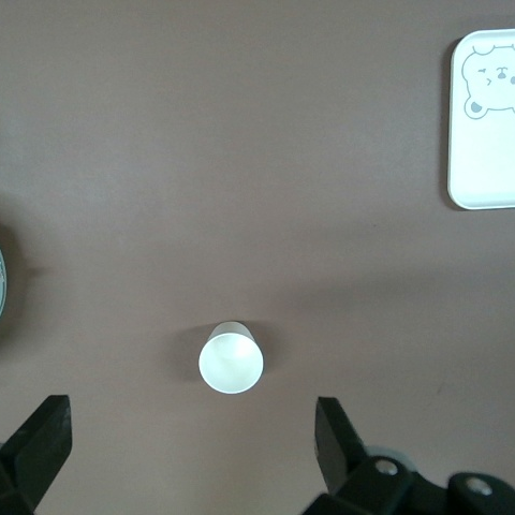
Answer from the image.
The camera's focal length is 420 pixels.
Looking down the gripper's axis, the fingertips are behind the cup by 325 mm.
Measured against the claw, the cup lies right.
